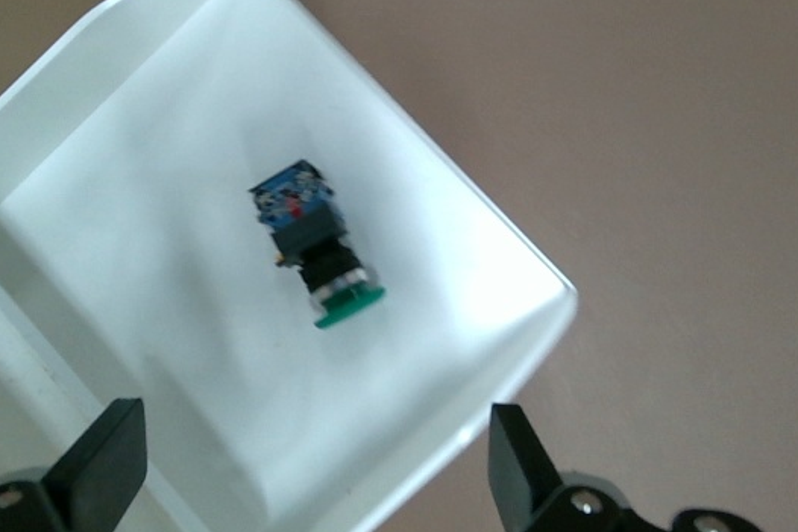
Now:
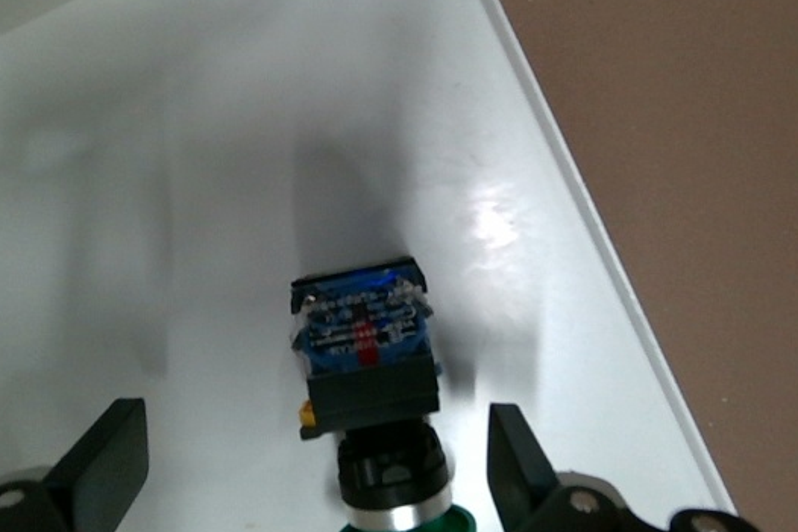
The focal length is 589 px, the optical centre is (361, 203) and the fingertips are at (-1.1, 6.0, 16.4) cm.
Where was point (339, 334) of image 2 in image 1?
[278, 207]
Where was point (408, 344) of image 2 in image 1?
[315, 200]
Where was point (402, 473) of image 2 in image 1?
[330, 264]
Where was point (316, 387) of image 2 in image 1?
[276, 236]
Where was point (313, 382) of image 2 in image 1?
[274, 234]
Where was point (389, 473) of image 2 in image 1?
[324, 266]
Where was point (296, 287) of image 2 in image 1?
[252, 192]
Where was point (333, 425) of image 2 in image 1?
[291, 253]
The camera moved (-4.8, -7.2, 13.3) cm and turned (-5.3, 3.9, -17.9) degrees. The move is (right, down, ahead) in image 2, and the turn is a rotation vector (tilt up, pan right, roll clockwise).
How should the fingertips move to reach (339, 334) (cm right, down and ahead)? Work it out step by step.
In image 1: (278, 207)
Lens distortion: small
Without the rotation = (278, 207) rotated by (5.3, -3.9, 17.9) degrees = (248, 120)
Disparity in y = 120 - 334 = -214 px
Pixels from centre = 120 - 203 = -83 px
Depth = (focal length * move down - pixels from centre * move ahead) / disparity = (589 * (-7.2) - (-83) * 13.3) / (-214) = (-4240.8 - (-1103.9)) / (-214) = -3136.9 / (-214) = 14.7 cm
Right of the camera = (x - centre x) * depth / focal length = (339 - 361) * 14.7 / 589 = -0.5 cm
Down from the camera = (y - centre y) * depth / focal length = (334 - 203) * 14.7 / 589 = 3.3 cm
Offset = (right, down, depth) - fingertips = (-0.5, 3.3, 14.7) - (-1.1, 6.0, 16.4) = (0.6, -2.7, -1.7) cm
Is that point where the fingertips would close? no
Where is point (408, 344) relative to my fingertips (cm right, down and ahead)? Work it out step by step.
In image 1: (315, 200)
Lens distortion: small
Without the rotation = (315, 200) rotated by (5.3, -3.9, 17.9) degrees = (286, 125)
Disparity in y = 125 - 344 = -219 px
Pixels from centre = 125 - 203 = -78 px
Depth = (focal length * move down - pixels from centre * move ahead) / disparity = (589 * (-7.2) - (-78) * 13.3) / (-219) = (-4240.8 - (-1037.4)) / (-219) = -3203.4 / (-219) = 14.6 cm
Right of the camera = (x - centre x) * depth / focal length = (408 - 361) * 14.6 / 589 = 1.2 cm
Down from the camera = (y - centre y) * depth / focal length = (344 - 203) * 14.6 / 589 = 3.5 cm
Offset = (right, down, depth) - fingertips = (1.2, 3.5, 14.6) - (-1.1, 6.0, 16.4) = (2.3, -2.5, -1.8) cm
Is that point where the fingertips would close? no
